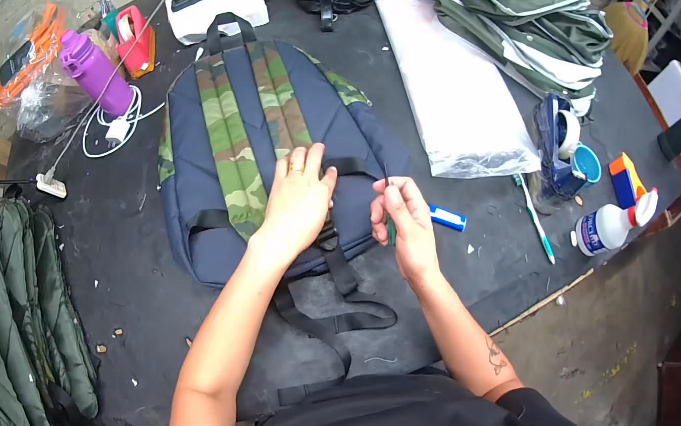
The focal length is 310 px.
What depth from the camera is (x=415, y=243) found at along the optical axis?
324mm

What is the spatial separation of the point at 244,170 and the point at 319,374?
12.04 inches

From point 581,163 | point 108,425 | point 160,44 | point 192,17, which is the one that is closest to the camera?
point 108,425

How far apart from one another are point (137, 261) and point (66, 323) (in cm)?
19.3

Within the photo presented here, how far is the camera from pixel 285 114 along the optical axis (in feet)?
1.454

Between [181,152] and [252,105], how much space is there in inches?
5.20

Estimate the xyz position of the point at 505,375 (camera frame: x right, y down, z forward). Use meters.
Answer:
(0.214, 0.197, 0.311)

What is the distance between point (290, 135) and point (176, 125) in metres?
0.194

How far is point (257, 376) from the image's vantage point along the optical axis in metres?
0.396

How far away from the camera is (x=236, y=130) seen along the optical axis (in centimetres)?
42.2

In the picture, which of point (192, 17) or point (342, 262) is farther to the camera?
point (192, 17)

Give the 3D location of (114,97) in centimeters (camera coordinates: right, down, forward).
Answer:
(-47.2, -26.2, 50.0)

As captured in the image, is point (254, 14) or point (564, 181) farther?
point (254, 14)

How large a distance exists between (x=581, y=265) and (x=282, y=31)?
79.3 centimetres

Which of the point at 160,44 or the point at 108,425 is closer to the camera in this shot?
the point at 108,425

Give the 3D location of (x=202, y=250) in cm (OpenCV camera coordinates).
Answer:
(-18.3, 4.9, 38.4)

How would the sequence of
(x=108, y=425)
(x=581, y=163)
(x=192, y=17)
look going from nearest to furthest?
(x=108, y=425)
(x=581, y=163)
(x=192, y=17)

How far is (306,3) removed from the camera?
0.613 meters

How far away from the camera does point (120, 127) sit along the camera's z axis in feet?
1.662

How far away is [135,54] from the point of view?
53.0 centimetres

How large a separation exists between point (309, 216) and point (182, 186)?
213mm

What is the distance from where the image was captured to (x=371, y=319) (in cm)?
41.3

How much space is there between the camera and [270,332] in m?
0.414
